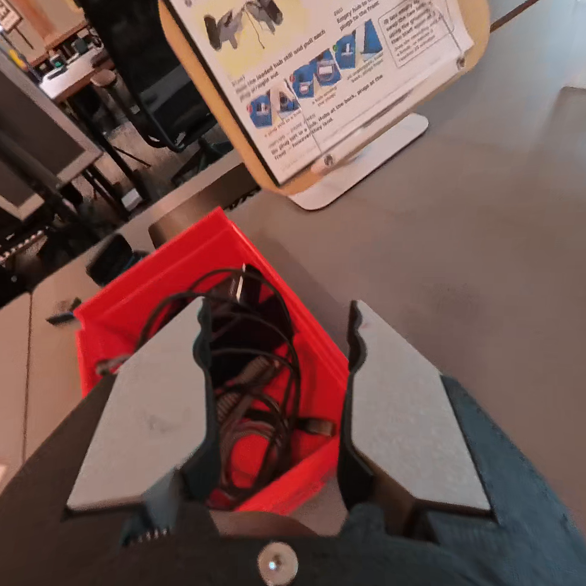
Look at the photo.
Compute the depth of point (313,235) in camera coordinates. Answer in inches.
18.7 in

Could you estimate how far the grey table at (485,300) is from the camera? Answer in inches.
13.1 in

Which of these two is further from the camera: point (18,35), point (294,44)?
Point (18,35)

Point (410,322) or point (324,491): which one is nearer the camera?
Point (324,491)

camera to the tilted board at (314,41) distance pls
Answer in inches.
15.4 in

Point (128,277) and point (160,103): which of them is farther from the lens?
Point (160,103)

How distant is the tilted board at (314,41) from the grey table at (485,300)? Answer in inches.
12.8 in

Give the 3D distance separating point (410,322) and point (313,235). Answer in inches.
7.5 in

